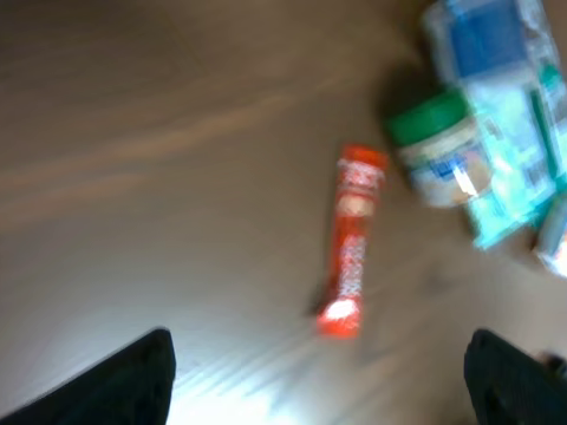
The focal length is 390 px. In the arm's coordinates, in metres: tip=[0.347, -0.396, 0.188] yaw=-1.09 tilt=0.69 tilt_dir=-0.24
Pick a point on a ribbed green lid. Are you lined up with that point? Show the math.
Ribbed green lid: pixel (441, 112)
Spot straight below the gripper: (184, 271)
Offset right in the image ≈ 0.171 m
Offset up in the image ≈ 0.120 m
Image right, in the arm's axes = (cos(yaw), sin(yaw)) = (cos(-1.09), sin(-1.09)) = (0.462, -0.887)
Image up, in the arm's axes = (-sin(yaw), cos(yaw)) = (0.887, 0.462)
Move = offset right * image right + offset up * image up = 0.171 * (0.462, -0.887) + 0.120 * (0.887, 0.462) = (0.185, -0.096) m
Goal = tip + move = (0.347, -0.396) + (0.185, -0.096) = (0.532, -0.492) m
Length of the move = sqrt(0.185^2 + (-0.096)^2) = 0.208 m
Lined up (within 0.02 m)? 0.208 >= 0.02, so no
